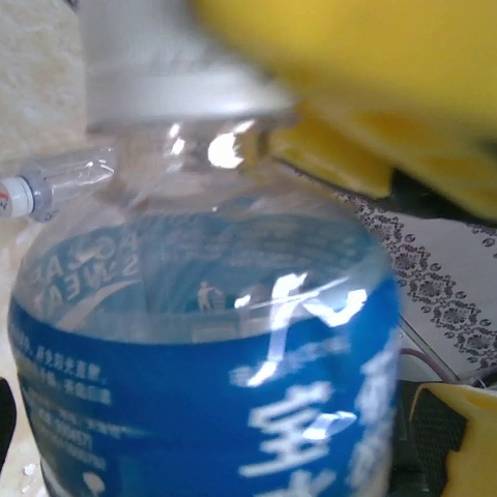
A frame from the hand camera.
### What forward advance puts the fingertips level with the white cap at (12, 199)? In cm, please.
23.3 cm

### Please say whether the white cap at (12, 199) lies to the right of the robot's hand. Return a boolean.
false

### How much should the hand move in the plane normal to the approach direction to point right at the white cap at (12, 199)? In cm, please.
left 15.7 cm / down 3.0 cm

